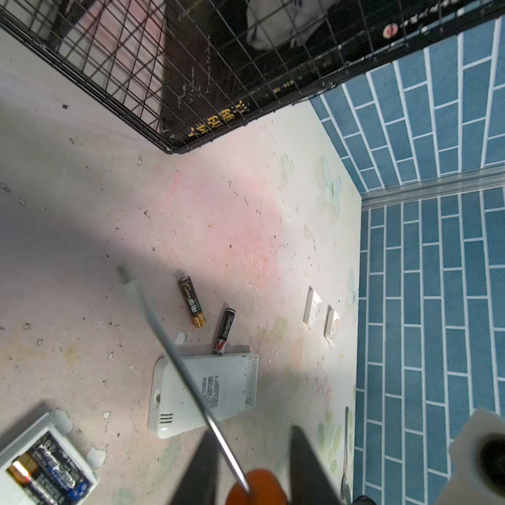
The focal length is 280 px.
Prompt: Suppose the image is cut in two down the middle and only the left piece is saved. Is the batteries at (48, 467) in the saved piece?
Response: Yes

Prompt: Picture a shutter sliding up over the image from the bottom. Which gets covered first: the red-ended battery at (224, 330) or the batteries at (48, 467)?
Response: The batteries

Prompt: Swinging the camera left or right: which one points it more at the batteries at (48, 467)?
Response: Left

